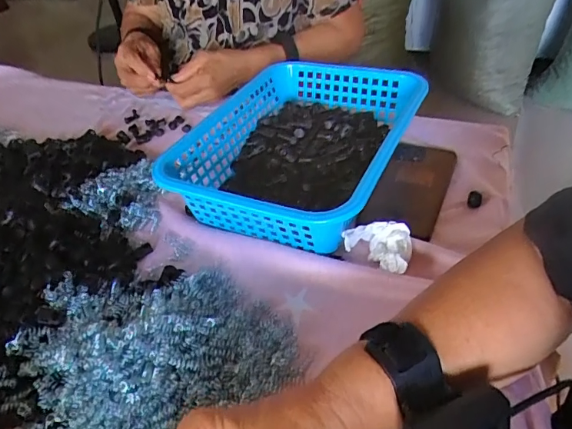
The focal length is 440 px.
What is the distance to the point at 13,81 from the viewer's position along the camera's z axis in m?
0.90

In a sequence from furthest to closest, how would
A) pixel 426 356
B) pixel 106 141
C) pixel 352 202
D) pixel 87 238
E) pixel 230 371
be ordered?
pixel 106 141 > pixel 87 238 > pixel 352 202 > pixel 230 371 > pixel 426 356

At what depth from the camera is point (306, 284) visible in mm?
409

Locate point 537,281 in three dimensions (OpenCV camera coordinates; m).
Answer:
(0.178, 0.047, 0.311)

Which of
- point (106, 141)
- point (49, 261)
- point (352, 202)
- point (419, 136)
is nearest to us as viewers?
point (352, 202)

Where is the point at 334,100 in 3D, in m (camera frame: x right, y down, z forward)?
(0.068, -0.161, 0.621)

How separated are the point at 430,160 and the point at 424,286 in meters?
0.20

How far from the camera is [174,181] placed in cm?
42.4

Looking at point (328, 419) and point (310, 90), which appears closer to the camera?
point (328, 419)

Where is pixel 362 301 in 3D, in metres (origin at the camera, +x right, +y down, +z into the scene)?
(0.068, 0.078, 0.392)

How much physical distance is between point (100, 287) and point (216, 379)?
0.15 meters

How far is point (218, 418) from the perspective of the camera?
0.818 feet

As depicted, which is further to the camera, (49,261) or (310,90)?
(310,90)

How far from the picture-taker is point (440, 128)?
1.942 ft

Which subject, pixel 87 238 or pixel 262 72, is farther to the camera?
pixel 262 72

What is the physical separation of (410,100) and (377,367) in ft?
1.06

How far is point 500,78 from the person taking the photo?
150.6cm

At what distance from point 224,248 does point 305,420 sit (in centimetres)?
23.6

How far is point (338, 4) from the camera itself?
29.49 inches

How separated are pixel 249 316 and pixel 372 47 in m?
1.54

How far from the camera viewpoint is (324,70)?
60.4 cm

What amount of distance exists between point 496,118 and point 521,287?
4.679 feet

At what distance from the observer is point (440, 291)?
0.32 metres
